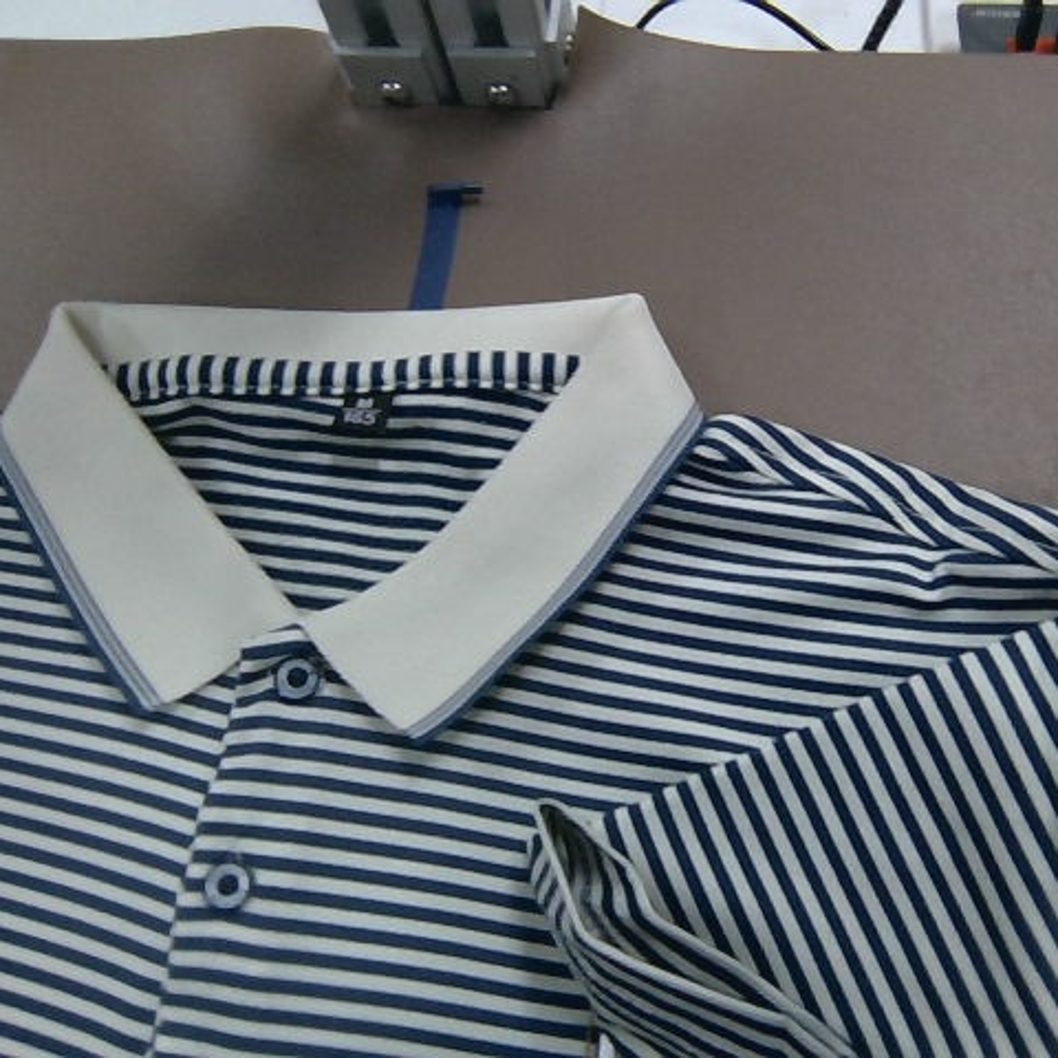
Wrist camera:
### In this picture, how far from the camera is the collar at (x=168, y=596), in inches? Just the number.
10.3

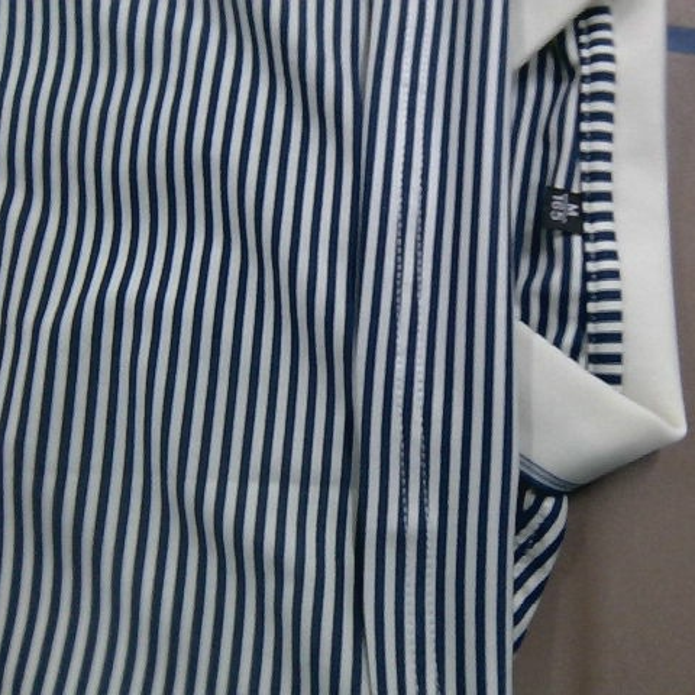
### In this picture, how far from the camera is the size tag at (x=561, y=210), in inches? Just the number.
8.5

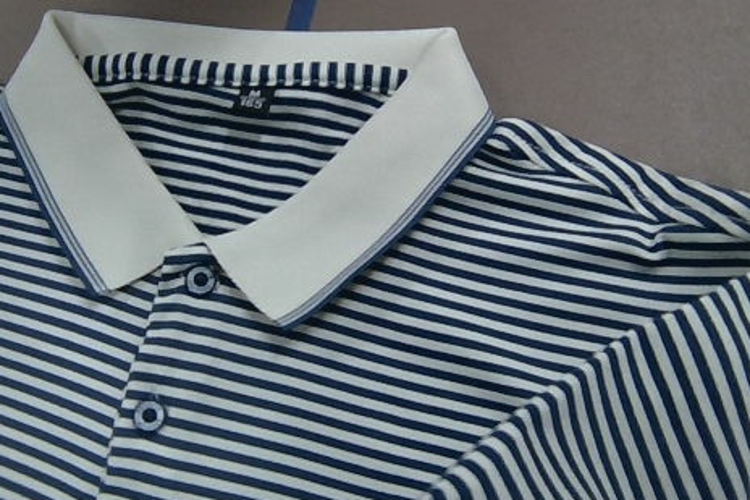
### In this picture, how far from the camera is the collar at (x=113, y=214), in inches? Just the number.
11.0

